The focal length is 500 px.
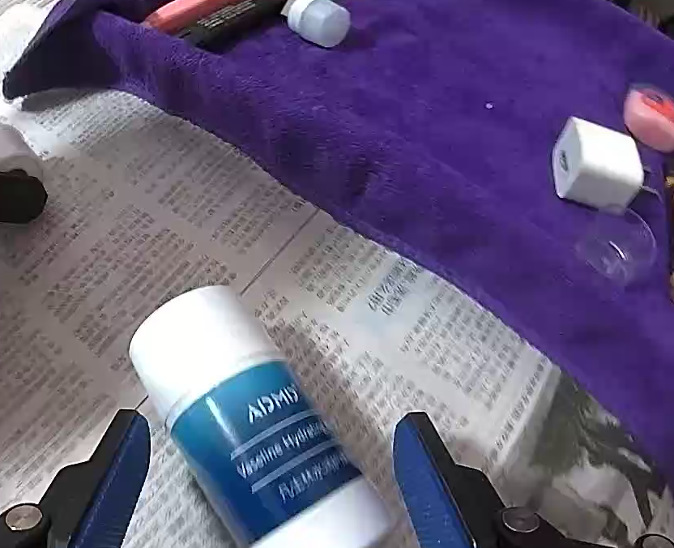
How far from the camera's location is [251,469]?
0.10 m

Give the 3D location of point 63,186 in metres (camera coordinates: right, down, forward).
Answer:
(-0.110, -0.037, 0.179)

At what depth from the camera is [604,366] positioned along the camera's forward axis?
0.14 m

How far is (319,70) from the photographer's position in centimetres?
21.4

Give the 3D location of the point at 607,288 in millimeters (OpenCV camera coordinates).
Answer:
(76, 3, 126)

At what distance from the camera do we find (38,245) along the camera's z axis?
16.3cm

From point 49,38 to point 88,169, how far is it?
0.231ft

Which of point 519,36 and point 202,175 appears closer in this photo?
point 202,175

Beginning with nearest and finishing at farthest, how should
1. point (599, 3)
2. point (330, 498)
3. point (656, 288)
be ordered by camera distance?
1. point (330, 498)
2. point (656, 288)
3. point (599, 3)

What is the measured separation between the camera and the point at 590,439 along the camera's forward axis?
5.52 inches

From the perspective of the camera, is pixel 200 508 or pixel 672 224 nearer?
pixel 200 508

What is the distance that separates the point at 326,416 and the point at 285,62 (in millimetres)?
160

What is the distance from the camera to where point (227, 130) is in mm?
183

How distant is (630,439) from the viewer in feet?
0.46

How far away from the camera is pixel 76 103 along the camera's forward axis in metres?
0.21

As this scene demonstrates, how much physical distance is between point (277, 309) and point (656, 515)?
14.7cm

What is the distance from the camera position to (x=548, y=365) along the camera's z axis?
0.500 feet

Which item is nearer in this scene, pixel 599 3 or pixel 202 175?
pixel 202 175

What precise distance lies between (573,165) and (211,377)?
15.0cm

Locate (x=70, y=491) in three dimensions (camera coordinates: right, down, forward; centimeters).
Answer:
(-4.7, 3.9, 7.3)

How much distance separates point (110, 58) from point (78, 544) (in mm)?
205

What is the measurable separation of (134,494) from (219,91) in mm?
137

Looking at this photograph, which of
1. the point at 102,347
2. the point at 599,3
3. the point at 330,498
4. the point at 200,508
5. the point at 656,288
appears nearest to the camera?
the point at 330,498
